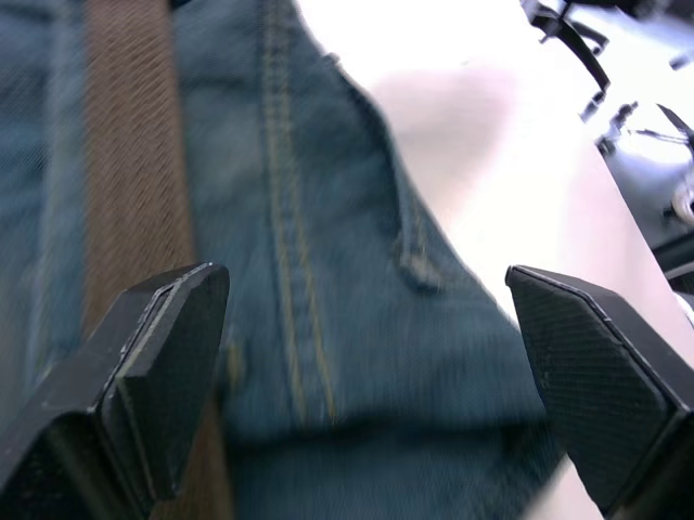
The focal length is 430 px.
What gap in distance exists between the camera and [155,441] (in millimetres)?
63

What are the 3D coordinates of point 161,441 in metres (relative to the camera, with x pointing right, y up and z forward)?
(-0.028, -0.028, 0.064)

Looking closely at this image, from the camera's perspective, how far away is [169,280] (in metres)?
0.079

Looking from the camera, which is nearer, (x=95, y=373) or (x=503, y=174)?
(x=95, y=373)

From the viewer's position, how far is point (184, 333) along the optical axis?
0.235 feet

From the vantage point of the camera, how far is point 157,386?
6.2cm

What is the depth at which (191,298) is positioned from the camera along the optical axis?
0.247 feet

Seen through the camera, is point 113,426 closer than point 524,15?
Yes

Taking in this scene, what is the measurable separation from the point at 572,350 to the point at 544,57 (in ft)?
1.278

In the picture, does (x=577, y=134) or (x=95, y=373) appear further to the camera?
(x=577, y=134)

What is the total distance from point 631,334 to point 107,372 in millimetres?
78

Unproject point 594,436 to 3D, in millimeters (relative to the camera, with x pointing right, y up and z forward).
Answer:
(42, -30, 70)

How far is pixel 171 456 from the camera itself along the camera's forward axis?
0.067m

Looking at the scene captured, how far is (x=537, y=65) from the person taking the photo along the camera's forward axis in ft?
1.221

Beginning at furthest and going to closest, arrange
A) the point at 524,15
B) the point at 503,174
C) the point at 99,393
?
the point at 524,15 → the point at 503,174 → the point at 99,393

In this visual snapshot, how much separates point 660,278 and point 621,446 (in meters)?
0.229

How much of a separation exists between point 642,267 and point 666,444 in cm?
23.4

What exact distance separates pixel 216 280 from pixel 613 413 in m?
0.077

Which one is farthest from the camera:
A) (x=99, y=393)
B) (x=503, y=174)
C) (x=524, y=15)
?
(x=524, y=15)

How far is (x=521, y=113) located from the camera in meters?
0.331

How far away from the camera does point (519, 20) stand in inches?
16.45

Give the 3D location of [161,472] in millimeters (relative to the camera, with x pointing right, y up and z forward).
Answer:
(-29, -33, 65)
